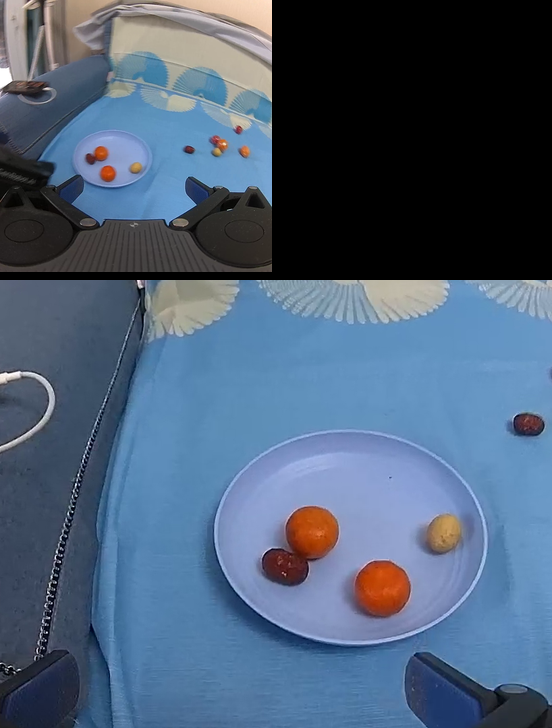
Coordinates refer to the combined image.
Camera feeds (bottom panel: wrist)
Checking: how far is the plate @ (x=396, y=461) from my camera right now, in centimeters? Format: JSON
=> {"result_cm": 41}
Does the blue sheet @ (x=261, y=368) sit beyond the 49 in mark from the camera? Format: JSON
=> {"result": false}
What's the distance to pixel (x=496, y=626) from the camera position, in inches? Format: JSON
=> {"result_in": 12}
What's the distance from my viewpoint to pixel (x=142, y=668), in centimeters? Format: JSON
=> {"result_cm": 31}
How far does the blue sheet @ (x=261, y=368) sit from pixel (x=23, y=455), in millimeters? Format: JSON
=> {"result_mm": 305}
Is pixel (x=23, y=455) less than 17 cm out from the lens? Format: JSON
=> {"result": false}
